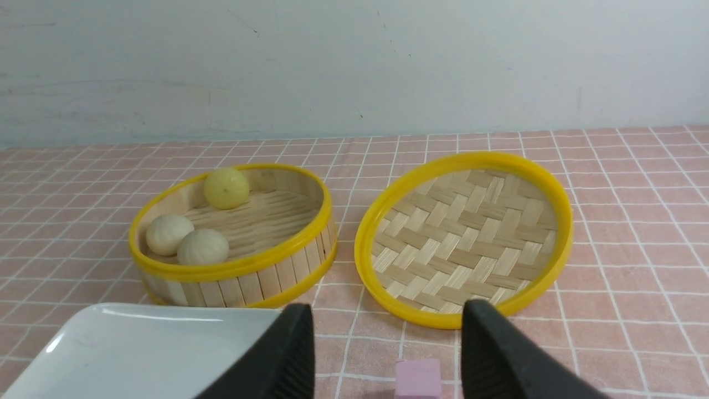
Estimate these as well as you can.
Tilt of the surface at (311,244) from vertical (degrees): 0
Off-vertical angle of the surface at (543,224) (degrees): 56
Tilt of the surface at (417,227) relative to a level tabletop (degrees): 21
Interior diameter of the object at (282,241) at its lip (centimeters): 21.1
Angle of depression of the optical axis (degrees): 30
